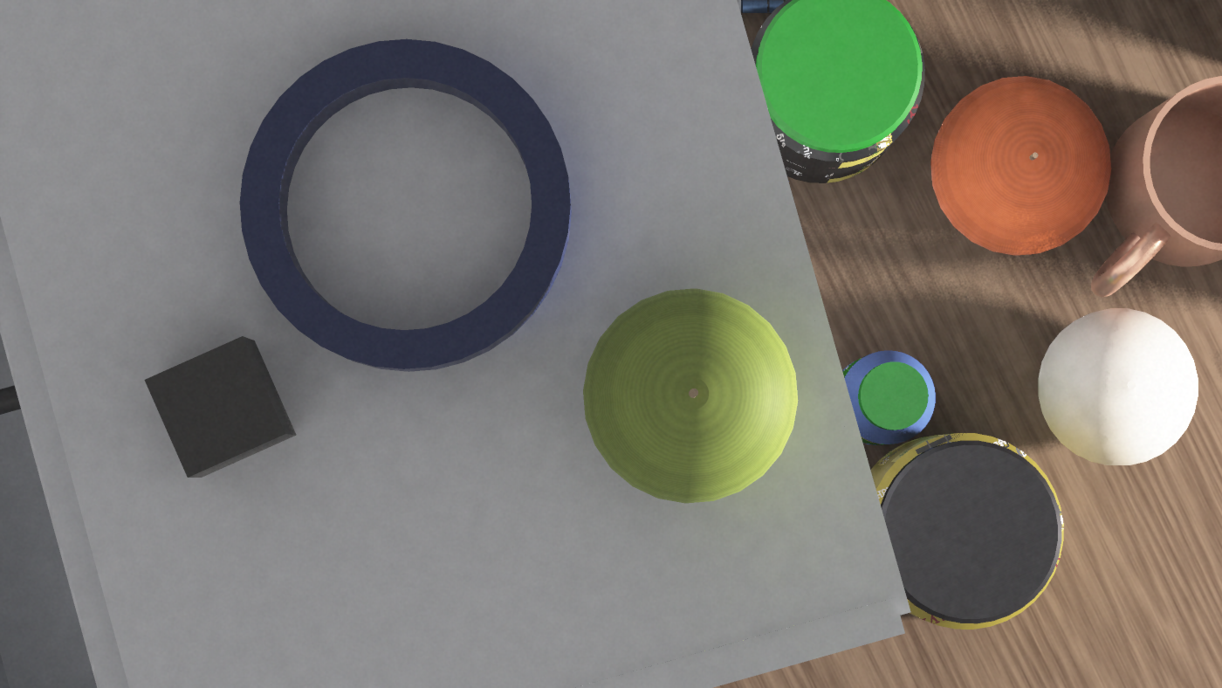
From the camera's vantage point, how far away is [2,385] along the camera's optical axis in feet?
3.702

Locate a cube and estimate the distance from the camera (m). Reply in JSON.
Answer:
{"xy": [220, 407], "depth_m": 0.906}

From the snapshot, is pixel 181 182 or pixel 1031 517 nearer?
pixel 181 182

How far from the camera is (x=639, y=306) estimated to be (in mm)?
899

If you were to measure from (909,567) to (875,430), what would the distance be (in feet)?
0.245

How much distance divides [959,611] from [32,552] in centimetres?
41.0

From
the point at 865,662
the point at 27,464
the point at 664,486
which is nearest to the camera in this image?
the point at 664,486

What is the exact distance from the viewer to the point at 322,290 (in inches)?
36.97

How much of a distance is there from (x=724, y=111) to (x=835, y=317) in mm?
503

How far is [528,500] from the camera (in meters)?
0.936

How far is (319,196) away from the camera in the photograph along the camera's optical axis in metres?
0.940

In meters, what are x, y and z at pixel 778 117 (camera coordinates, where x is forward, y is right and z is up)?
(1.312, 0.072, 0.097)

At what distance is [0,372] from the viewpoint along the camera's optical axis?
1.129m

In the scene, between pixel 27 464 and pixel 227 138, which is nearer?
pixel 227 138

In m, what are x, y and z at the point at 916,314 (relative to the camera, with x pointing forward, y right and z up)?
(1.436, 0.144, 0.014)

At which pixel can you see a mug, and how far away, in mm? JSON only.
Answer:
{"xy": [1175, 184], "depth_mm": 1434}

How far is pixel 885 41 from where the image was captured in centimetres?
131.3

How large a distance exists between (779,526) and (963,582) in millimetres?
393

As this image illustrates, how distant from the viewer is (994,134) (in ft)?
4.485
